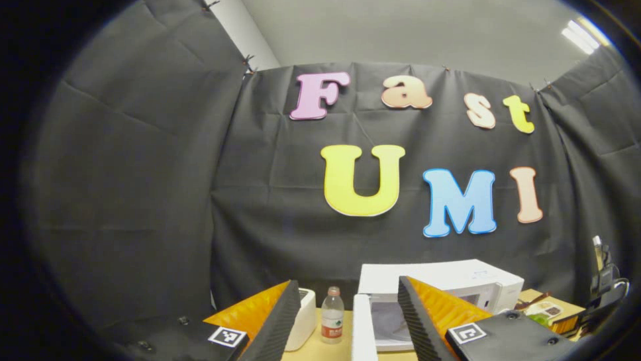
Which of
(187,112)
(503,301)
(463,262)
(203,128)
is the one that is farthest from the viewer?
(203,128)

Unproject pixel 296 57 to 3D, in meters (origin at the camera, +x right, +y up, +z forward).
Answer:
(-0.355, 1.777, 2.287)

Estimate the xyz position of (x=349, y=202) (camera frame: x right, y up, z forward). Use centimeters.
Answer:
(11.3, -9.8, 82.3)

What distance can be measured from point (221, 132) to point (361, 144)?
26.81 inches

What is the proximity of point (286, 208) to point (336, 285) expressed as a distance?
0.405 metres

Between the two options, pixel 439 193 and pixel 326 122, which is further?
pixel 326 122

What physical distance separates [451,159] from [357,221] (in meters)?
0.533

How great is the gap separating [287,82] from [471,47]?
2.015 m

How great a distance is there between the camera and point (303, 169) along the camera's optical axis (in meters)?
0.895

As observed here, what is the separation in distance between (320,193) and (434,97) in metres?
0.827

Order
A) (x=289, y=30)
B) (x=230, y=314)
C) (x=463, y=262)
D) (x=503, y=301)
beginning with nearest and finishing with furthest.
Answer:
(x=230, y=314) < (x=503, y=301) < (x=463, y=262) < (x=289, y=30)

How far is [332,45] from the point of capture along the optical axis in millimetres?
2011

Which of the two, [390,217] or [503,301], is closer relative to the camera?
[503,301]

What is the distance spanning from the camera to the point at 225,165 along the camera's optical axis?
941 mm

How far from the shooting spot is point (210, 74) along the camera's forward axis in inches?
32.54

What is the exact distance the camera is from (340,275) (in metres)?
0.748

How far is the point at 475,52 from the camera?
1.405 meters

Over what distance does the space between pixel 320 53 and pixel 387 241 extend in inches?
98.17

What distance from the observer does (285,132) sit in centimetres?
98.1

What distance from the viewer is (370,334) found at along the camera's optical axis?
24.0 centimetres

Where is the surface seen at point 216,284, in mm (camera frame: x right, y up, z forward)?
(-512, -545, 806)

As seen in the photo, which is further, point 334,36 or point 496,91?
point 334,36

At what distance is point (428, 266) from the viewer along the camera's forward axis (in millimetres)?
566
